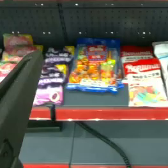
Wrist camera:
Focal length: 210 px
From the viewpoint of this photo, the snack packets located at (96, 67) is 27 inches away.
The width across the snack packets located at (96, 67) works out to 6 inches.
